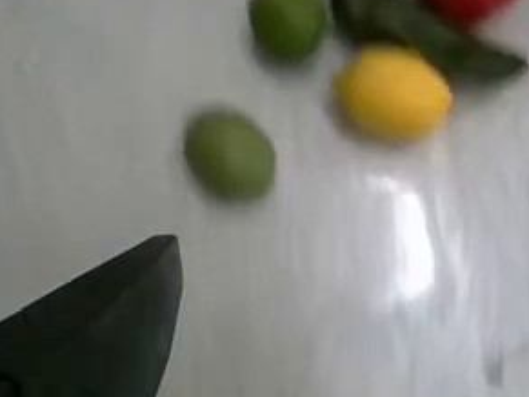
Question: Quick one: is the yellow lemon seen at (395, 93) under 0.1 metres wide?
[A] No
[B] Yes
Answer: [B]

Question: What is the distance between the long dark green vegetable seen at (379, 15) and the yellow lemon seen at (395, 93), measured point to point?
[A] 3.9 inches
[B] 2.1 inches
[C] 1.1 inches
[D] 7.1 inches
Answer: [B]

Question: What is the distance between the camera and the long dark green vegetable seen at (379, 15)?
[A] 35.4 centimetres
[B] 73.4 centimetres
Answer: [A]

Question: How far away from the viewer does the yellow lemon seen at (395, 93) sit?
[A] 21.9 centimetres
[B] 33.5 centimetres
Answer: [B]

